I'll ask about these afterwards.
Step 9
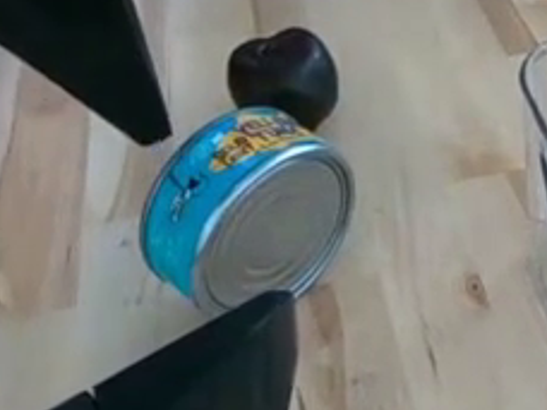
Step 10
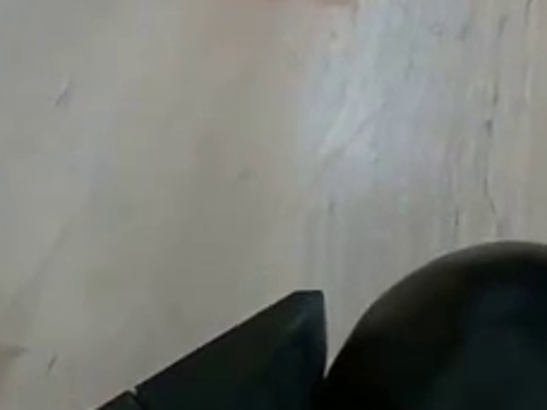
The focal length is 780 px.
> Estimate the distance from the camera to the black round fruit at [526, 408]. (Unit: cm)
Relative to the camera, the black round fruit at [526, 408] sits at a depth of 8.3 centimeters.
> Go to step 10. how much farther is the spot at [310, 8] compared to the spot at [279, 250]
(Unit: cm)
Taking the spot at [279, 250] as the reference, the spot at [310, 8] is farther away by 3.6 centimeters.
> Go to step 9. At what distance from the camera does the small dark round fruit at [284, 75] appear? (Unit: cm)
The photo places the small dark round fruit at [284, 75] at a depth of 39.5 centimeters.
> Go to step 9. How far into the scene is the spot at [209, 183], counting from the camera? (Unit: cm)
Seen from the camera, the spot at [209, 183] lies at a depth of 29.5 centimeters.
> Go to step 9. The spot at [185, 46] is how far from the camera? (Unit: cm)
From where the picture was taken, the spot at [185, 46] is about 50.5 centimeters away.
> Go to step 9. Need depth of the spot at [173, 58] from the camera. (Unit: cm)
The spot at [173, 58] sits 49.8 centimeters from the camera.
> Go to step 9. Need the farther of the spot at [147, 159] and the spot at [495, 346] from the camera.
Seen from the camera, of the spot at [147, 159] and the spot at [495, 346] the further one is the spot at [147, 159].
